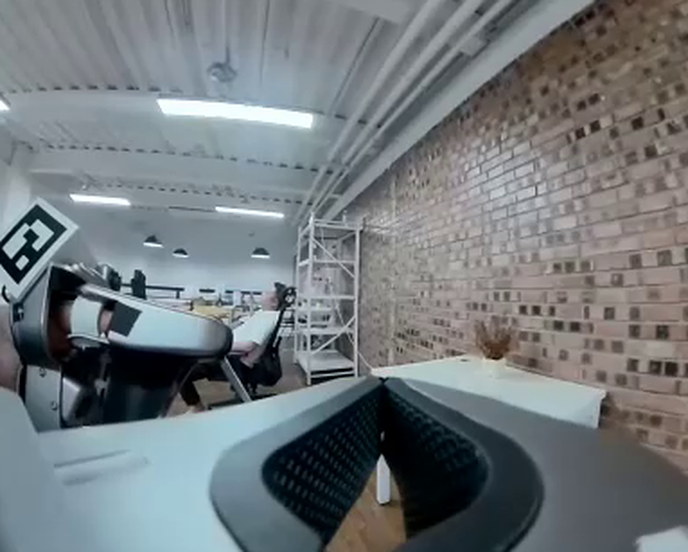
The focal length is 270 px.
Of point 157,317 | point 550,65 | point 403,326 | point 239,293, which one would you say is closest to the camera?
point 157,317

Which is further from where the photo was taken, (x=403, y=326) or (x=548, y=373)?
(x=403, y=326)

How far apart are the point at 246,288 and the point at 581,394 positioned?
4.828 m

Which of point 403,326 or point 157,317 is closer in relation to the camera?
point 157,317

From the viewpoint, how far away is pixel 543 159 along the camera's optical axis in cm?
94.3

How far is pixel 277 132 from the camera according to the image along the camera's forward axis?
10.025ft

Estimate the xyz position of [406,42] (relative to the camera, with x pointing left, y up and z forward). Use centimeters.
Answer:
(-31.8, 133.0, 119.1)

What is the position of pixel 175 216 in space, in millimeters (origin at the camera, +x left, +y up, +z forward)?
(3204, 1043, 4734)

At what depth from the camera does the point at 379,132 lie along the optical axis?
7.110 feet

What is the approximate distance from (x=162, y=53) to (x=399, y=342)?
3218 millimetres

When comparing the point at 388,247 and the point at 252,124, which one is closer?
the point at 388,247

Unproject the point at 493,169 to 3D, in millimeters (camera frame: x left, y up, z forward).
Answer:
(-798, 570, 1251)

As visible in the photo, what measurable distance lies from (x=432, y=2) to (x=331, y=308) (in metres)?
3.488

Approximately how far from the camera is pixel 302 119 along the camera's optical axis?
1.822 m

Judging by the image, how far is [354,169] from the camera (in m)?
3.589

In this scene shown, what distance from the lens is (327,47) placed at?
1.702 meters

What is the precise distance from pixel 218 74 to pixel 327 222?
6.333 feet

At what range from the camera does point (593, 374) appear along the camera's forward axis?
2.416ft

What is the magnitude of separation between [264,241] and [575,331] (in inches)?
187.36

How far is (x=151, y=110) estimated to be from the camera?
245.4cm

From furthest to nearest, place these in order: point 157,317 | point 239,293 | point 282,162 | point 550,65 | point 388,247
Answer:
point 239,293 → point 282,162 → point 388,247 → point 550,65 → point 157,317

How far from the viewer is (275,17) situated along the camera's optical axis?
4.671 feet

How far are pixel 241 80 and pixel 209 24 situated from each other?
2.100 feet
